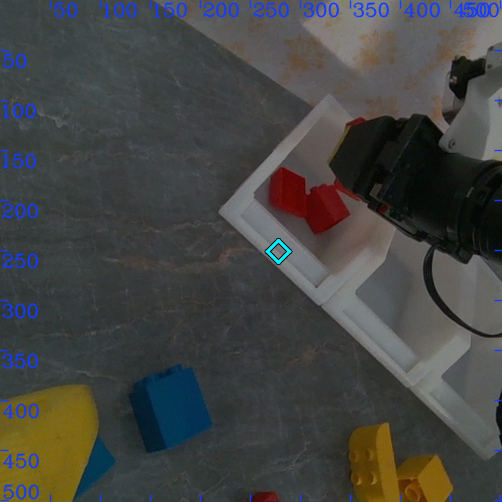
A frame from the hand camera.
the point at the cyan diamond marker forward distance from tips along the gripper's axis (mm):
243
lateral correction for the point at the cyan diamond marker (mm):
13 to the left
